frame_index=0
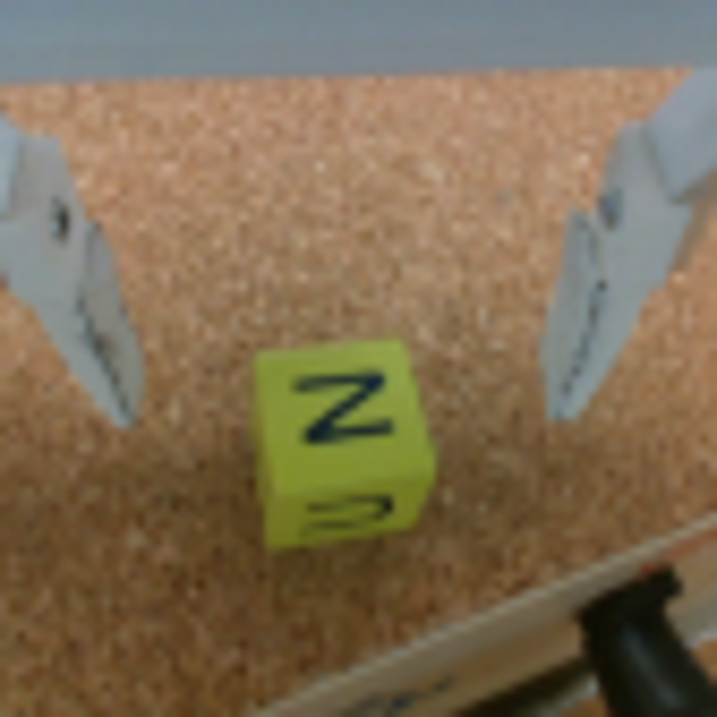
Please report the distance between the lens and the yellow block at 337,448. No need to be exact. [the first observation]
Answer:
18 centimetres
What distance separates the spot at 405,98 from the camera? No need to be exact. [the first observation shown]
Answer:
27 centimetres
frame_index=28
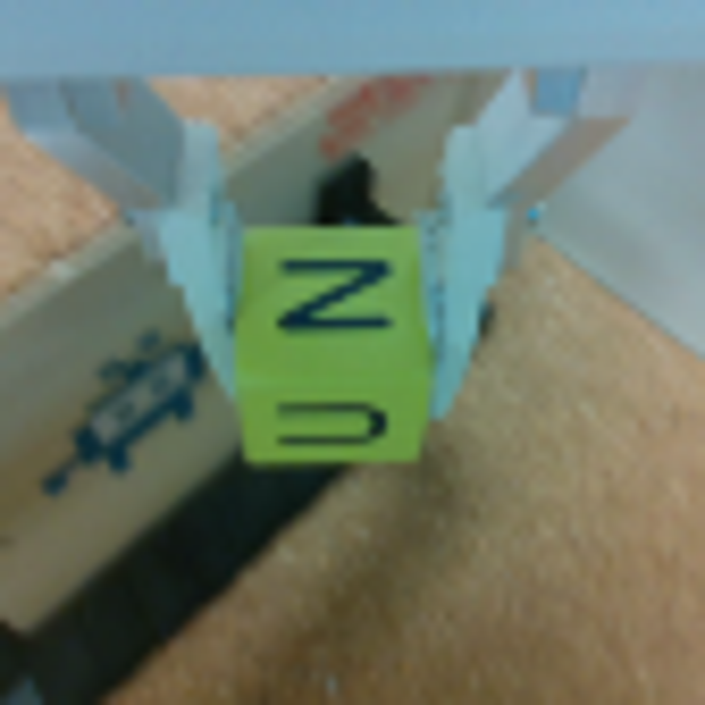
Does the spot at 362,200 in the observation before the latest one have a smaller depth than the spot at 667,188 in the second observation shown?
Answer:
yes
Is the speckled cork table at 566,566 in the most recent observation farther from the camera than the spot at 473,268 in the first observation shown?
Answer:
yes
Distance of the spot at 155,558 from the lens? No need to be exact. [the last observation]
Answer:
26 centimetres
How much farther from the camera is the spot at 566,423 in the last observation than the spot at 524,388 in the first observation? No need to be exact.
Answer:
23 centimetres
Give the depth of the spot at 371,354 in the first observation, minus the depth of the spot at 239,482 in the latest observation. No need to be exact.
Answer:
-8 centimetres
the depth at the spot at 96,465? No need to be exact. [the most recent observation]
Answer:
33 centimetres
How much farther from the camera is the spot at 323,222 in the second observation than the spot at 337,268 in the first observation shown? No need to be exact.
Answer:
7 centimetres
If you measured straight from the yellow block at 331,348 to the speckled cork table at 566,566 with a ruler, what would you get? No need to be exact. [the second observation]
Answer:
30 centimetres
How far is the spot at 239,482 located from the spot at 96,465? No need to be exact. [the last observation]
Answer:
9 centimetres
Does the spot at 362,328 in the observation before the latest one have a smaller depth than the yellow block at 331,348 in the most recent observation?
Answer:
no
